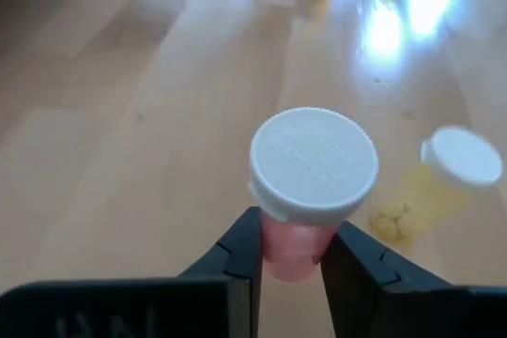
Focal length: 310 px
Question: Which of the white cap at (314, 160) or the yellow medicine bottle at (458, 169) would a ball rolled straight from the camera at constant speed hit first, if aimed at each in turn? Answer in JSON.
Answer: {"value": "the white cap"}

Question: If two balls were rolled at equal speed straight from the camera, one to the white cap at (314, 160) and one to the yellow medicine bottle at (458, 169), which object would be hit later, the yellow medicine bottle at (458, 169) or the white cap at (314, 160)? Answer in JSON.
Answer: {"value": "the yellow medicine bottle"}

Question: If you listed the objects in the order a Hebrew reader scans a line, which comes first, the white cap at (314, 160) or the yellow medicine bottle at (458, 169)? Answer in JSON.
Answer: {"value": "the yellow medicine bottle"}

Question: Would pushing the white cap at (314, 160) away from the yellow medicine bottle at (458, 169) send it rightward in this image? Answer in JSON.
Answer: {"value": "no"}

